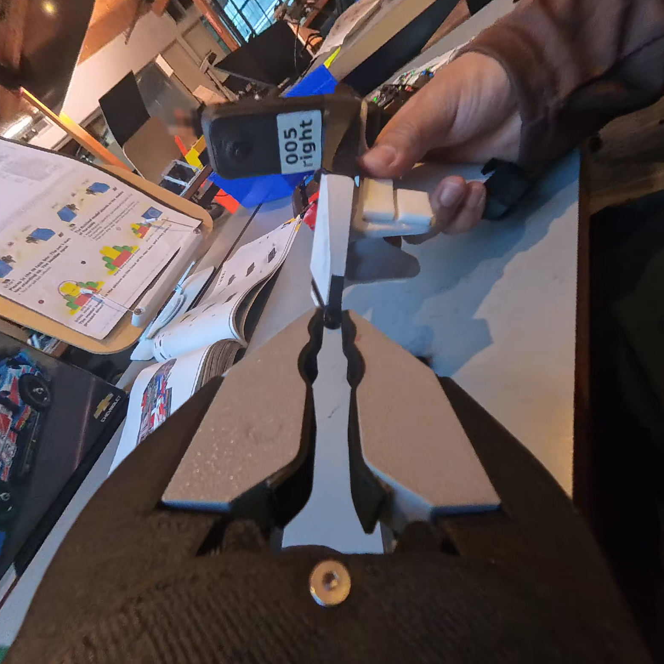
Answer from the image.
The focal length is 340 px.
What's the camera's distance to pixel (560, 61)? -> I'd say 7.8 in.
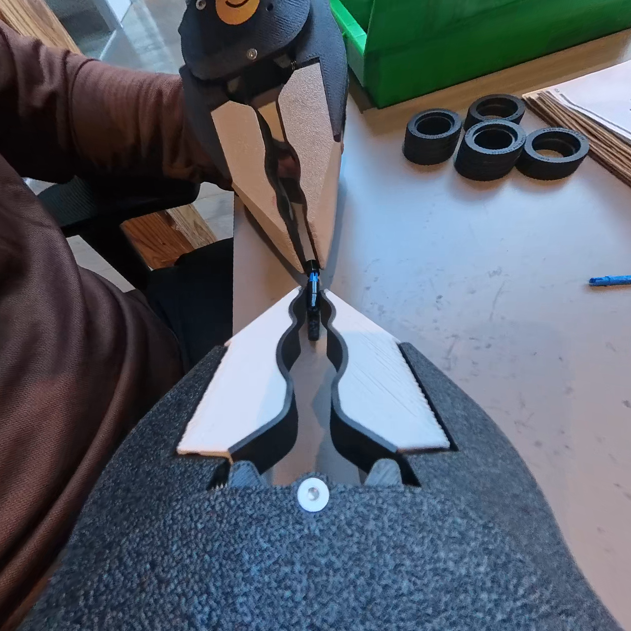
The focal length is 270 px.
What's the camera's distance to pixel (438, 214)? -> I'd say 8.4 in.
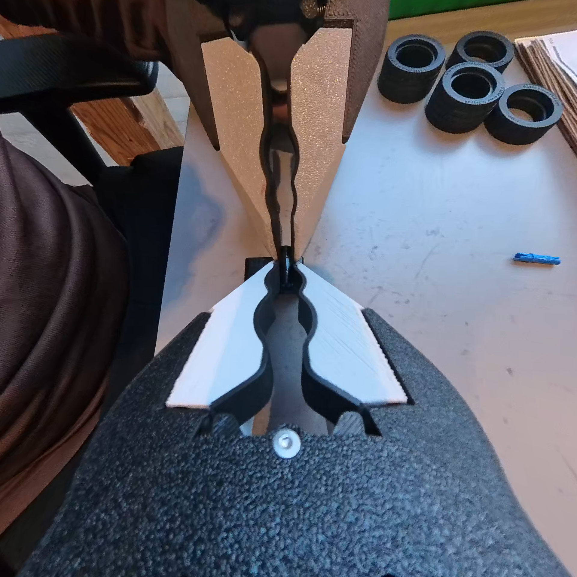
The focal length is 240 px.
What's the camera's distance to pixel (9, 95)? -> I'd say 10.1 in.
